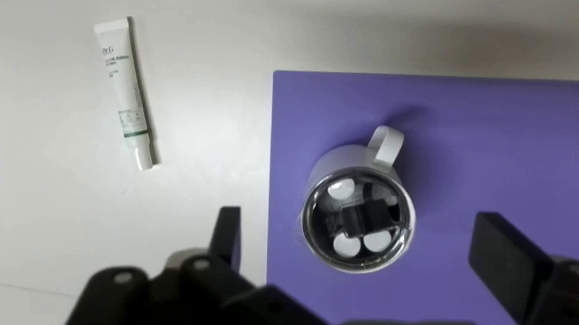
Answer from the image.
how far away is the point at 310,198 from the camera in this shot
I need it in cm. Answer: 34.5 centimetres.
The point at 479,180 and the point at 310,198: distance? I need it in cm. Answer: 17.7 centimetres.
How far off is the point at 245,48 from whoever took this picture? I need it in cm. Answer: 41.2 centimetres.
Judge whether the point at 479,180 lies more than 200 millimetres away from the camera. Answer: Yes.
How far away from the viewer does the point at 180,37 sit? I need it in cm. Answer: 41.6 centimetres.
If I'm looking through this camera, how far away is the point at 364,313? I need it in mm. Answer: 461 millimetres.
